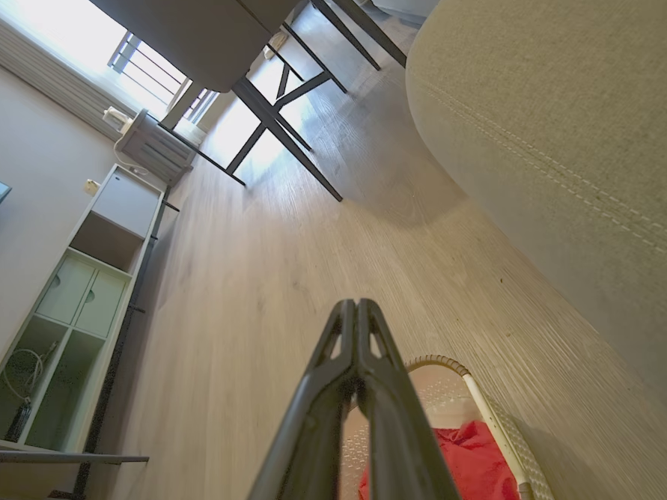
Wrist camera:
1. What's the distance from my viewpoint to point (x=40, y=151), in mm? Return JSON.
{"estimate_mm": 2912}
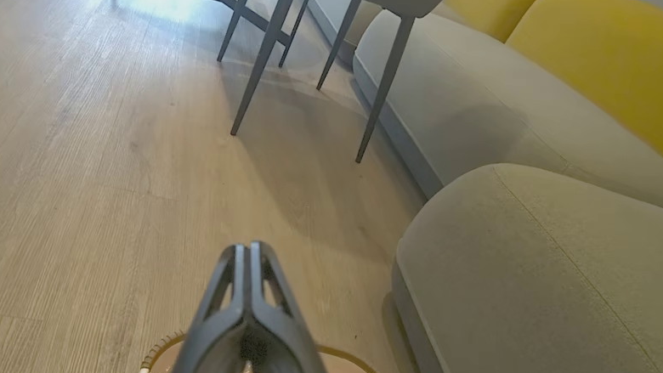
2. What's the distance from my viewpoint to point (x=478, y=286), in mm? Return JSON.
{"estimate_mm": 602}
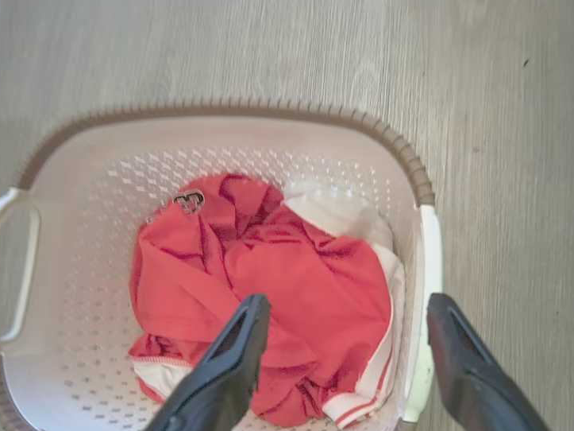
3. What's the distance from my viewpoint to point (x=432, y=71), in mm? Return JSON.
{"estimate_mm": 396}
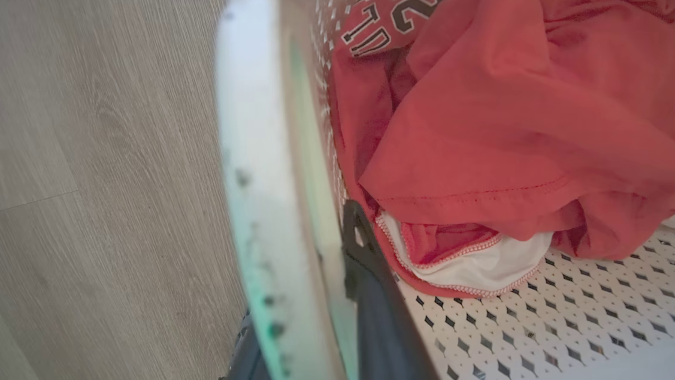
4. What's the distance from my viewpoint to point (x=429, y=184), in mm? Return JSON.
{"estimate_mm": 142}
